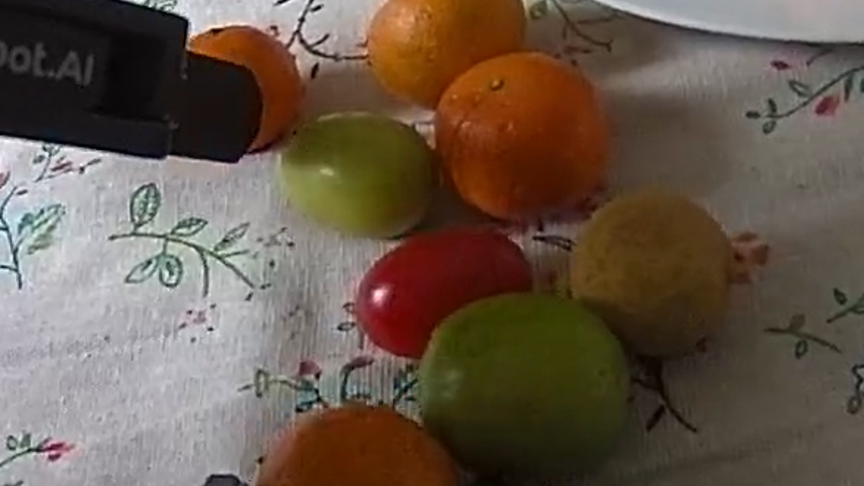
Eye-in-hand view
The location of the green fruit @ x=517, y=383: how do I move the tomato @ x=427, y=276 there, using the camera's left/right, up/down and forward/back? Give it in metres. Positive means right and up and forward.
Answer: (0.012, -0.015, -0.027)
Given a maximum jaw aperture of 0.02 m, is the green fruit @ x=517, y=383 too wide to be grasped between the jaws? Yes or no?
Answer: Yes.
